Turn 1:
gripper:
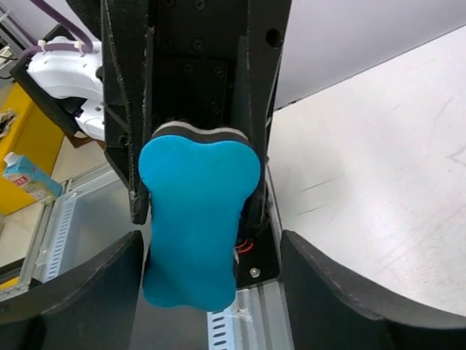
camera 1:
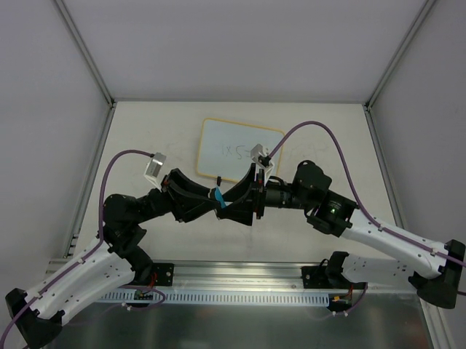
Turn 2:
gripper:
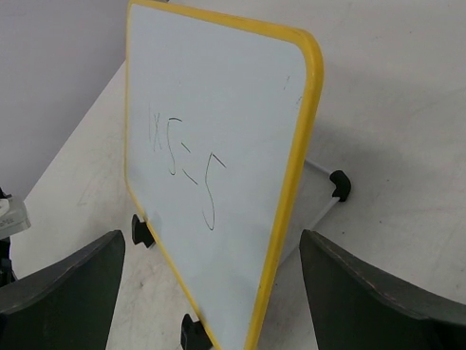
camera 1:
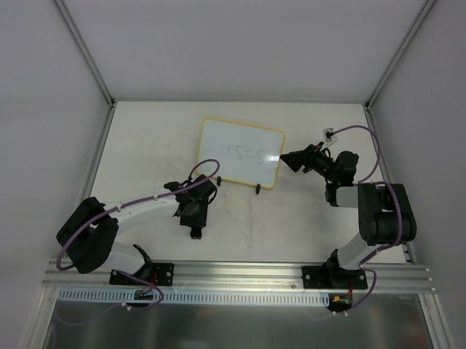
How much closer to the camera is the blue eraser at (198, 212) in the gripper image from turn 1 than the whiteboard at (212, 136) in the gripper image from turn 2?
11.0 centimetres
